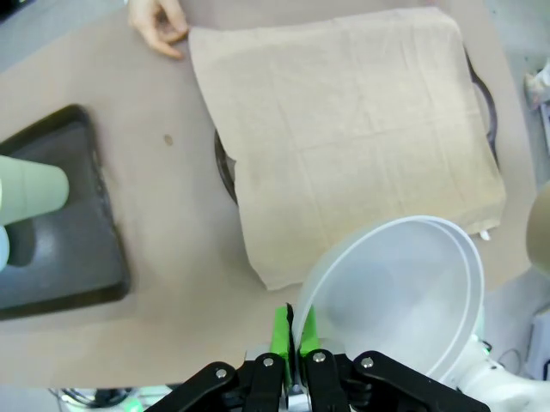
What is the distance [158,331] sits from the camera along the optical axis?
1.352 ft

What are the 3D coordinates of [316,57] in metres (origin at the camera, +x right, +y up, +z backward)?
(0.064, 0.211, -0.384)

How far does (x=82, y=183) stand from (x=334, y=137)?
341 mm

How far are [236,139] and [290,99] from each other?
87 millimetres

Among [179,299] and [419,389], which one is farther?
[179,299]

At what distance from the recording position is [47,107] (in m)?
0.35

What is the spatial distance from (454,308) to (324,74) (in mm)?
328

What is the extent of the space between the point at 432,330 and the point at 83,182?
42.4 centimetres

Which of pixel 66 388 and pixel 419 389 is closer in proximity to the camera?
pixel 419 389

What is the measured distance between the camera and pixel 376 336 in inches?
6.66

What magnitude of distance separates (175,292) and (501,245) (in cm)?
51.6

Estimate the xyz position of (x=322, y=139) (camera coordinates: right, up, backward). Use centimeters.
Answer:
(6.7, 9.2, -37.9)

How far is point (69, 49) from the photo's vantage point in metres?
0.35

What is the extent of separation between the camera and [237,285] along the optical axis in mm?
423

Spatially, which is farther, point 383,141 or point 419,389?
point 383,141

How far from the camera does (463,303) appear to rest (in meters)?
0.16

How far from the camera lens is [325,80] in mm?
380

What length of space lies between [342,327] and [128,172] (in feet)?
1.11

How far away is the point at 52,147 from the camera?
13.96 inches

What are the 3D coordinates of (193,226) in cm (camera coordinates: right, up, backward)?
(-10.0, -1.8, -40.6)

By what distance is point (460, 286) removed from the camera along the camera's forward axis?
15.9 cm
